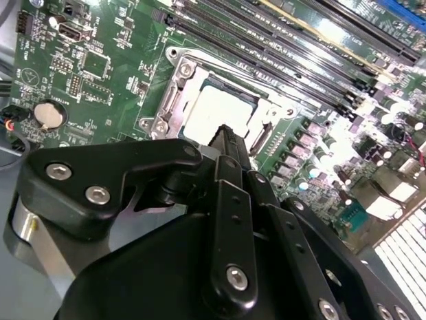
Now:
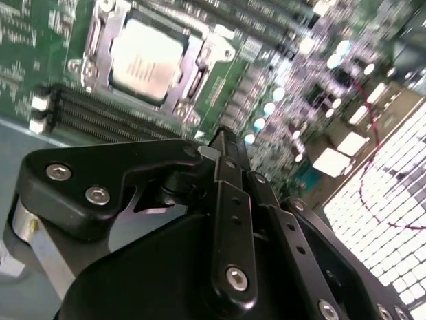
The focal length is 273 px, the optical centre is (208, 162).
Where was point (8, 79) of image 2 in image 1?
[79, 134]
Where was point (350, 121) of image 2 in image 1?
[397, 168]
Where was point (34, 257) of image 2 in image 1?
on the gripper
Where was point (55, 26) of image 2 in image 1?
[132, 89]
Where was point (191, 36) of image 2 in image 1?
[260, 98]
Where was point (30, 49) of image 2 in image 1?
[105, 108]
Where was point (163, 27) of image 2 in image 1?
[235, 92]
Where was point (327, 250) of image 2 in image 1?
on the gripper
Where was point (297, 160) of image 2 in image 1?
[346, 203]
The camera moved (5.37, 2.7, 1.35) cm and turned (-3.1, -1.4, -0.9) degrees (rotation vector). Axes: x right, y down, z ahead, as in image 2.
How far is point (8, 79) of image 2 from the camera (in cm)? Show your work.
Same point in image 1: (79, 134)
Lens distortion: small
Corrected for the turn = (79, 134) rotated by (3.1, 1.4, 0.9) degrees = (87, 117)
Parallax in x = 87 - 8 = 79 px
Pixels from centre = 87 - 208 = -121 px
Depth = (focal length * move right - pixels from centre * move ahead) / parallax = (273 * 5.37 - (-121) * 1.35) / 79 = (1466.01 - (-163.35)) / 79 = 1629.36 / 79 = 20.6 cm
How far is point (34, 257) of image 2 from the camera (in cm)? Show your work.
Same point in image 1: it moves with the camera, so can't triangulate
Estimated depth ~ 8.0 cm
